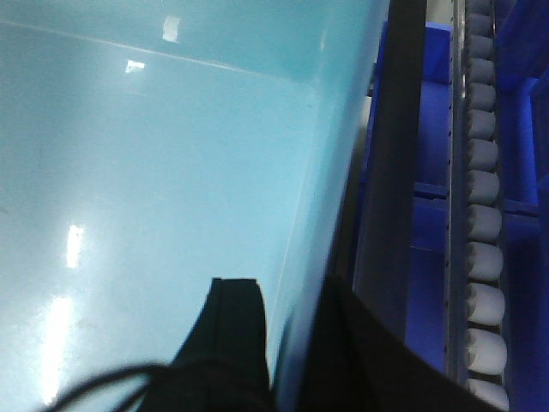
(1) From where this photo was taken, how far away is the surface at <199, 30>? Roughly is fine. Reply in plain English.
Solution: Seen from the camera, the surface at <199, 30> lies at a depth of 22 centimetres.
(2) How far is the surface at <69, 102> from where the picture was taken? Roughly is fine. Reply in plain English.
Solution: The camera sees the surface at <69, 102> at a depth of 21 centimetres.
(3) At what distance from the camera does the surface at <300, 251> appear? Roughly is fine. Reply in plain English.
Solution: The picture puts the surface at <300, 251> at a depth of 22 centimetres.
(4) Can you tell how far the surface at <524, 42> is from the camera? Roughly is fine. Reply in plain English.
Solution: Measured from the camera, the surface at <524, 42> is 44 centimetres away.
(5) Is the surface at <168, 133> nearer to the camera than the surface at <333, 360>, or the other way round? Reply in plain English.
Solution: Of the surface at <333, 360> and the surface at <168, 133>, the lower depth value goes to the surface at <333, 360>.
